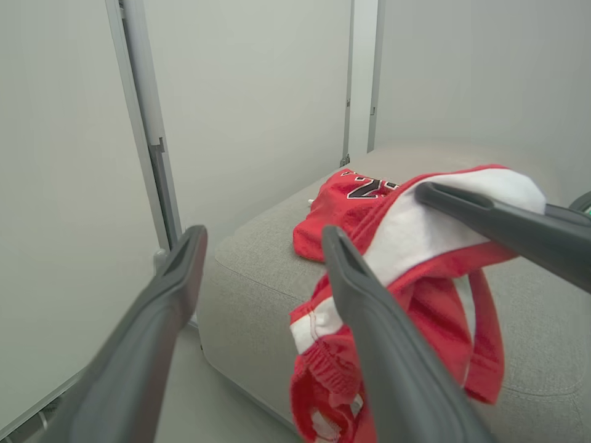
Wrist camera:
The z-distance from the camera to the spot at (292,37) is 0.979 metres.
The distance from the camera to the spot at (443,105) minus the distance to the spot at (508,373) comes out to 0.929 metres.
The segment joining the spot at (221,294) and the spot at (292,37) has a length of 0.887 metres.
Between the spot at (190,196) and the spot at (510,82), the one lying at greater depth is the spot at (510,82).
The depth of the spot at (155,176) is 0.685 metres.
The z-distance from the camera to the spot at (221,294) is 0.488 metres.
